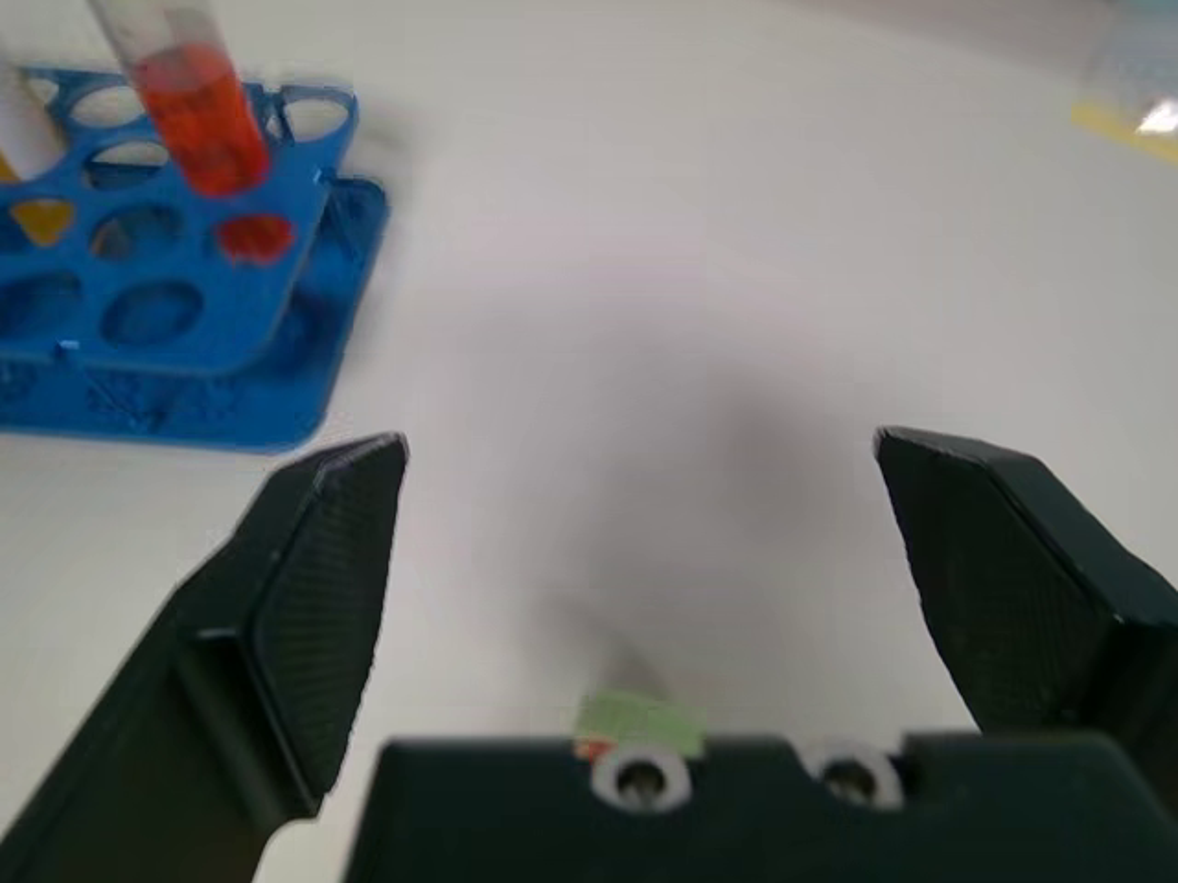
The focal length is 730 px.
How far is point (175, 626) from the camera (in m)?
0.060
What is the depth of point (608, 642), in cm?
20.4
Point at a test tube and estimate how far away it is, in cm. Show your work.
Location: (166, 41)
Edge pixels: (146, 106), (231, 63)
Size in pixels = √((231 − 146)² + (106 − 63)²) = 95 px
Physical size ≈ 2.7 cm
Distance = focal length × physical size / size in pixels = 730 × 2.7 / 95 = 20.7 cm
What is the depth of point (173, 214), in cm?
22.8
